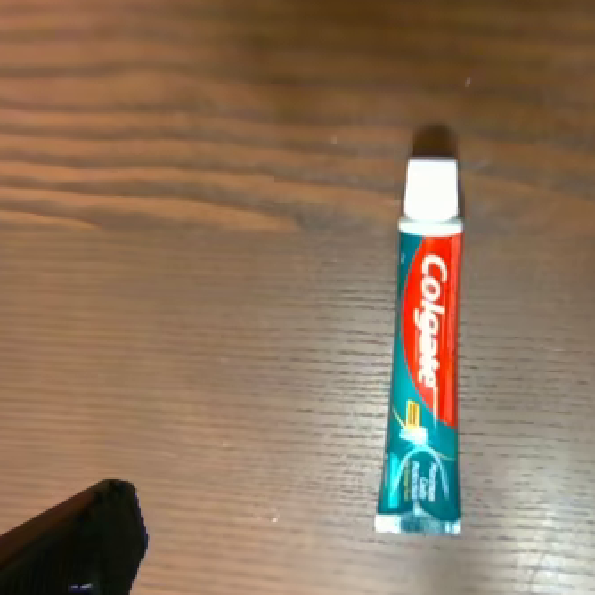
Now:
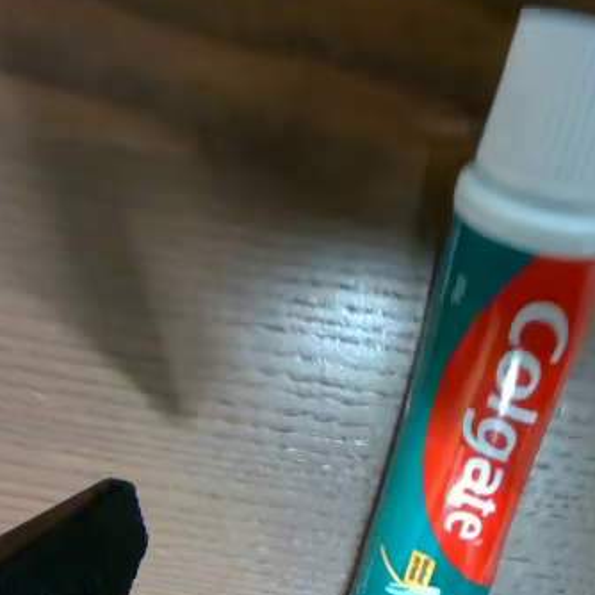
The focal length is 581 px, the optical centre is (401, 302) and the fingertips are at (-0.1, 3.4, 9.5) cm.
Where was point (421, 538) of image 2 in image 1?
[409, 391]
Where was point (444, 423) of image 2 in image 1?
[408, 320]
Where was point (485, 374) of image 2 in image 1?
[417, 291]
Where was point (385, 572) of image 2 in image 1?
[397, 423]
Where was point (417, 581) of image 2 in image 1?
[413, 423]
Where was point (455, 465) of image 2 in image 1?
[416, 342]
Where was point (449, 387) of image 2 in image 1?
[407, 302]
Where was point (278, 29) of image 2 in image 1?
[328, 177]
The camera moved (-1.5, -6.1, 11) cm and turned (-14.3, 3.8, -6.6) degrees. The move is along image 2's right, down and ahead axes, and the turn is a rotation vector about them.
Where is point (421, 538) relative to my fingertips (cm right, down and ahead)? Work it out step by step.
Same point in image 1: (409, 391)
Lens distortion: small
Corrected for the turn = (409, 391) rotated by (14.3, -3.8, 6.6) degrees = (369, 244)
Shift in y = 244 − 538 = -294 px
Pixels from centre = 244 − 302 = -58 px
Depth = (focal length × move down − pixels from centre × move ahead) / shift = (581 × (-6.1) − (-58) × 11) / (-294) = (-3544.1 − (-638)) / (-294) = -2906.1 / (-294) = 9.9 cm
Right of the camera = (x − centre x) × depth / focal length = (421 − 401) × 9.9 / 581 = 0.3 cm
Down from the camera = (y − centre y) × depth / focal length = (538 − 302) × 9.9 / 581 = 4.0 cm
Offset = (right, down, depth) − fingertips = (0.3, 4.0, 9.9) − (-0.1, 3.4, 9.5) = (0.4, 0.6, 0.4) cm
Would closing now pinch that exact spot? yes
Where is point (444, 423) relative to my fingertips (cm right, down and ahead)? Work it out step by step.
Same point in image 1: (408, 320)
Lens distortion: small
Corrected for the turn = (408, 320) rotated by (14.3, -3.8, 6.6) degrees = (375, 172)
Shift in y = 172 − 423 = -251 px
Pixels from centre = 172 − 302 = -130 px
Depth = (focal length × move down − pixels from centre × move ahead) / shift = (581 × (-6.1) − (-130) × 11) / (-251) = (-3544.1 − (-1430)) / (-251) = -2114.1 / (-251) = 8.4 cm
Right of the camera = (x − centre x) × depth / focal length = (444 − 401) × 8.4 / 581 = 0.6 cm
Down from the camera = (y − centre y) × depth / focal length = (423 − 302) × 8.4 / 581 = 1.7 cm
Offset = (right, down, depth) − fingertips = (0.6, 1.7, 8.4) − (-0.1, 3.4, 9.5) = (0.7, -1.7, -1.1) cm
Would closing now pinch that exact spot? no
